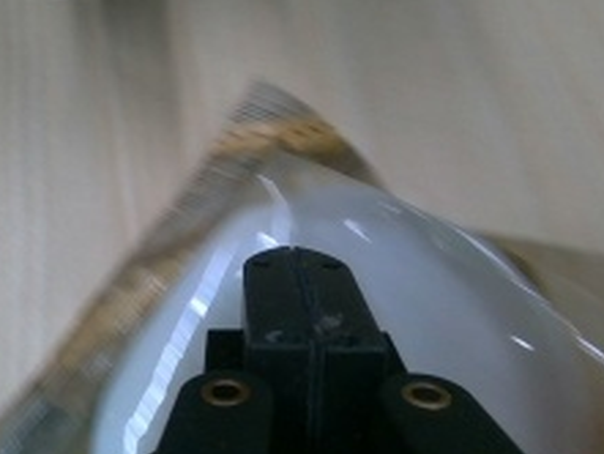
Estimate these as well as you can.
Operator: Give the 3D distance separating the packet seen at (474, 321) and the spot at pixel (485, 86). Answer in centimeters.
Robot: 8 cm
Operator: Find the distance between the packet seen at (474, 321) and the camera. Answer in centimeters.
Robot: 14 cm
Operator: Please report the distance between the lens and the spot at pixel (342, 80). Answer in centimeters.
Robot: 18 cm
